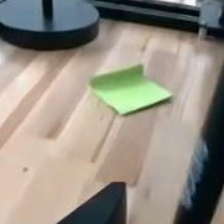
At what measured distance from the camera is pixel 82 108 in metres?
0.462

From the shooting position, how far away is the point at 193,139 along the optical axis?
0.421 m

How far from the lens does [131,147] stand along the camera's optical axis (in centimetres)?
40.5

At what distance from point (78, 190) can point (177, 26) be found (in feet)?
1.315

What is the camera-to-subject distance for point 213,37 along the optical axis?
2.119ft

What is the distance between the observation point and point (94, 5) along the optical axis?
2.253 feet

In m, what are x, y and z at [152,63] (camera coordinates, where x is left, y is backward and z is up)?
(-0.059, -0.563, 0.067)

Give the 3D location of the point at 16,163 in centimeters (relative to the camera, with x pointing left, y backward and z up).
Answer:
(8.7, -38.1, -4.9)

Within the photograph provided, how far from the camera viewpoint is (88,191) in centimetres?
35.4

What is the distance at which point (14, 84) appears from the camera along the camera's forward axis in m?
0.498

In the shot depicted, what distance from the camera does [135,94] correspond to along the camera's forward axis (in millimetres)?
486

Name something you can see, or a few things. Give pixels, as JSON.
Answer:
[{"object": "black pen", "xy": [222, 119]}]
